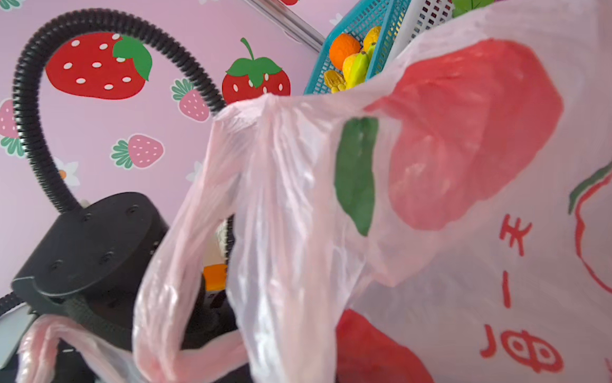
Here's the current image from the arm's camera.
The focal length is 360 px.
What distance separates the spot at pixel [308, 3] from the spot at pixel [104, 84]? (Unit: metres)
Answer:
~0.463 m
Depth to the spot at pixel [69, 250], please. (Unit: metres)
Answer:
~0.172 m
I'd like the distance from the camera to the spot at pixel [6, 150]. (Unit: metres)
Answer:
~0.663 m
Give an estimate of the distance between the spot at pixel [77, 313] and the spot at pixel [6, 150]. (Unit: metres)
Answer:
~0.686 m
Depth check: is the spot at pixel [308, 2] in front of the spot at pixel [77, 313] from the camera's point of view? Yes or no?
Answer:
no
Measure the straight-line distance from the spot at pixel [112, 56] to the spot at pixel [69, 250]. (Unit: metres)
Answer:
~0.683 m
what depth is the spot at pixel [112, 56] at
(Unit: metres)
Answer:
~0.725 m
